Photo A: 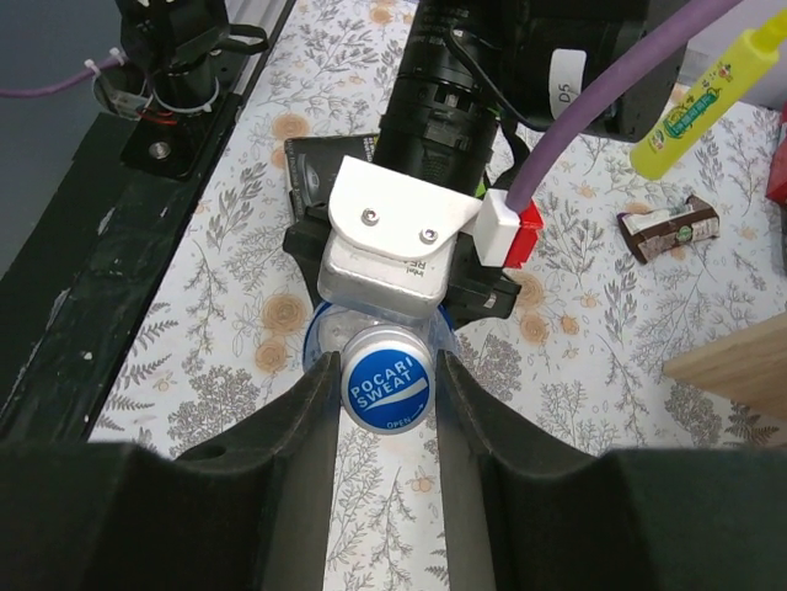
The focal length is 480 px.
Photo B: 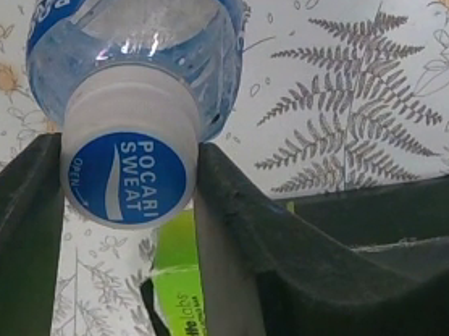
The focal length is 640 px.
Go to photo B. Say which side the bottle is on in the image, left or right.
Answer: Left
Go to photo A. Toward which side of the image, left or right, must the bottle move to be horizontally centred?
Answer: Left
